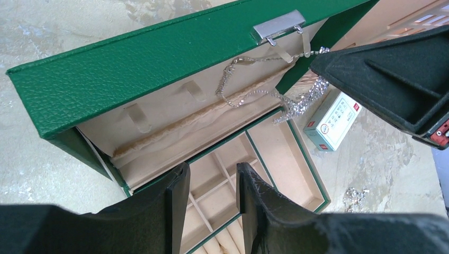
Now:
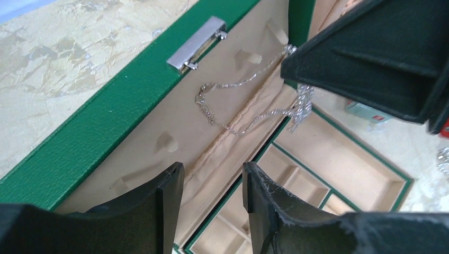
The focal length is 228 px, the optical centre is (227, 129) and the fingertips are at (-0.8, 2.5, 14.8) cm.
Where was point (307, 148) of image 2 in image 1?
[267, 148]
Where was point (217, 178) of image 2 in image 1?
[189, 140]
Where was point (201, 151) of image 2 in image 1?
[193, 111]
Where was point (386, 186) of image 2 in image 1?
[309, 200]
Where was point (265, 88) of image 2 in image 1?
[265, 83]
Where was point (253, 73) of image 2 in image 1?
[269, 66]
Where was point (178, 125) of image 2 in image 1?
[200, 80]
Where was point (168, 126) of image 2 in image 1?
[197, 76]
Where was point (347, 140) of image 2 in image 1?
[299, 153]
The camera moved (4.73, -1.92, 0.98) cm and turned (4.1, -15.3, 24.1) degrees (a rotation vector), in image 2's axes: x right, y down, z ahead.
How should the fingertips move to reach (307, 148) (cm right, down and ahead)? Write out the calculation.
Match in image 1: (267, 148)
Lens distortion: small
Corrected for the turn = (267, 148) rotated by (-4.1, 15.3, -24.1) degrees = (342, 133)
Parallax in x = 342 - 307 = 35 px
Pixels from centre = 342 - 227 = 115 px
Depth = (focal length · move right - pixels from centre · move ahead) / parallax = (228 · 4.73 - 115 · 0.98) / 35 = (1078.44 - 112.7) / 35 = 965.74 / 35 = 27.6 cm
Right of the camera = (x - centre x) · depth / focal length = (307 - 227) · 27.6 / 228 = 9.7 cm
Down from the camera = (y - centre y) · depth / focal length = (148 - 129) · 27.6 / 228 = 2.3 cm
From the fingertips = (right, down, depth) - fingertips = (9.7, 2.3, 27.6) - (-0.8, 2.5, 14.8) = (10.5, -0.2, 12.8) cm
Would closing now pinch that exact spot? no
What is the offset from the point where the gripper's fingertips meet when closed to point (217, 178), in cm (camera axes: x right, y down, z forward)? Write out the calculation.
Match in image 1: (189, 140)
Lens distortion: small
Corrected for the turn = (189, 140) rotated by (-4.1, 15.3, -24.1) degrees = (260, 158)
Parallax in x = 260 - 217 = 43 px
Pixels from centre = 260 - 227 = 33 px
Depth = (focal length · move right - pixels from centre · move ahead) / parallax = (228 · 4.73 - 33 · 0.98) / 43 = (1078.44 - 32.34) / 43 = 1046.1 / 43 = 24.3 cm
Right of the camera = (x - centre x) · depth / focal length = (217 - 227) · 24.3 / 228 = -1.1 cm
Down from the camera = (y - centre y) · depth / focal length = (178 - 129) · 24.3 / 228 = 5.2 cm
From the fingertips = (right, down, depth) - fingertips = (-1.1, 5.2, 24.3) - (-0.8, 2.5, 14.8) = (-0.3, 2.7, 9.5) cm
Would closing now pinch that exact spot? no
